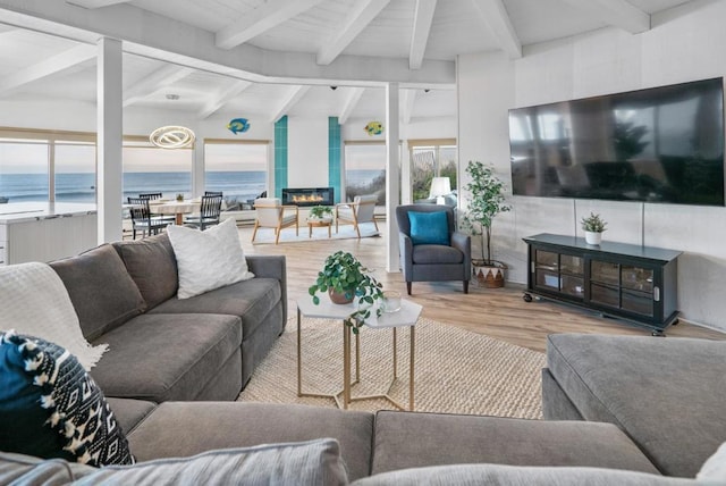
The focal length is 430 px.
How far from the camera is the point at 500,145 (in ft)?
16.6

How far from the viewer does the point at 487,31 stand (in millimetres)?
4590

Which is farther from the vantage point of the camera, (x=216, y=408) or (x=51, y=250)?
(x=51, y=250)

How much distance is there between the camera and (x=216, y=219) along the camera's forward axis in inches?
303

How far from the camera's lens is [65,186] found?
309 inches

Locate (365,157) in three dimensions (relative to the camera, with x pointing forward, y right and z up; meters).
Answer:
(10.98, 0.07, 2.19)

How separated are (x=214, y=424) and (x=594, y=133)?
408 cm

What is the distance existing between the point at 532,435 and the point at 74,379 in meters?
1.14

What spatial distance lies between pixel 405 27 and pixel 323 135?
6.10 m

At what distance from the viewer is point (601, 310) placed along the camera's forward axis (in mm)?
3760

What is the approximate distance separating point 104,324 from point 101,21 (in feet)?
8.88

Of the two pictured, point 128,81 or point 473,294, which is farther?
point 128,81

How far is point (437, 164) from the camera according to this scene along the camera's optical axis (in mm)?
9938

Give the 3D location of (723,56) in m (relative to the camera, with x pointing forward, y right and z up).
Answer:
(3.35, 2.81, 1.45)

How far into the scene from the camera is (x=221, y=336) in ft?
7.08

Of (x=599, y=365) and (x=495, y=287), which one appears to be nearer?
(x=599, y=365)

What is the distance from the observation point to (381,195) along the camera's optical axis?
11156 mm

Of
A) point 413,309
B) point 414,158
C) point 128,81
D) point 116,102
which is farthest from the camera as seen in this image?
point 414,158

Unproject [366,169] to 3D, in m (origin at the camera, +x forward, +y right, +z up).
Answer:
(11.07, 0.10, 1.88)

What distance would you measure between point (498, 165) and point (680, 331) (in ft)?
8.14

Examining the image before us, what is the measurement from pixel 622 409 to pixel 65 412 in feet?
4.96

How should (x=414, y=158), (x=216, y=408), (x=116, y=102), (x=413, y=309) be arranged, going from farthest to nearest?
1. (x=414, y=158)
2. (x=116, y=102)
3. (x=413, y=309)
4. (x=216, y=408)

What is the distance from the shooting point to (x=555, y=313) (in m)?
3.98
